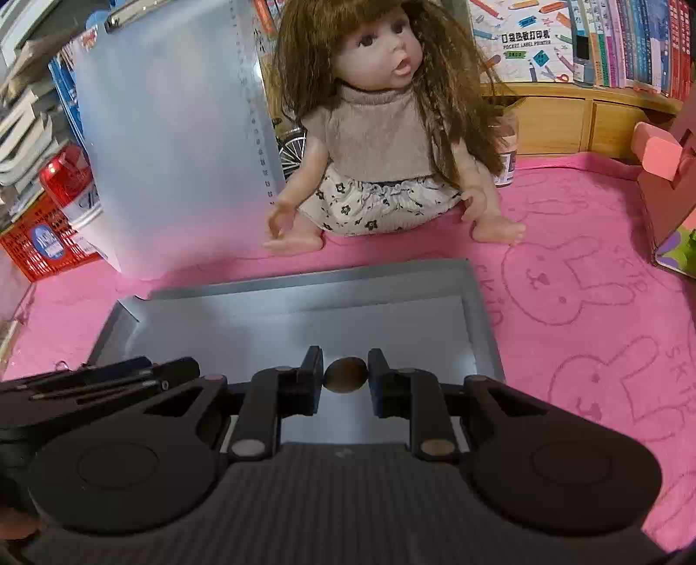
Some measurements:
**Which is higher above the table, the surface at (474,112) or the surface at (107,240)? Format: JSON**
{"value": "surface at (474,112)"}

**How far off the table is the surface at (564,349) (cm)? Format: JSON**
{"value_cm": 0.0}

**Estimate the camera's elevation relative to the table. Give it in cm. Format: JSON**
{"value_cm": 18.2}

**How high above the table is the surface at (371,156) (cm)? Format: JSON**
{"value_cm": 6.1}

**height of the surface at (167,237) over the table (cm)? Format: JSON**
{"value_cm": 3.0}

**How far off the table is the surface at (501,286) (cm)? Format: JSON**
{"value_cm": 0.0}

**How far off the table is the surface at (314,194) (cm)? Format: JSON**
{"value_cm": 3.2}

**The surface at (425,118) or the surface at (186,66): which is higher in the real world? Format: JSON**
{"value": "surface at (186,66)"}

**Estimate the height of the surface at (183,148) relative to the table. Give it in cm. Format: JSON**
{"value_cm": 10.5}

